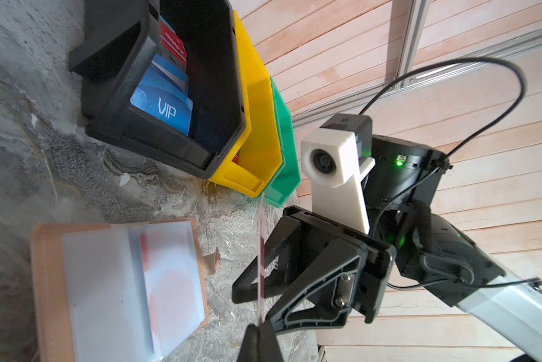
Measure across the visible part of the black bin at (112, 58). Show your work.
True size ≈ 13.4 cm
Opposite edges: (82, 84), (240, 84)
Apparent size = 240 - 82 = 158 px
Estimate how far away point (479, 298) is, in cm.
23.2
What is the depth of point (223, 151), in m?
0.24
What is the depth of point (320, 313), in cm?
17.8
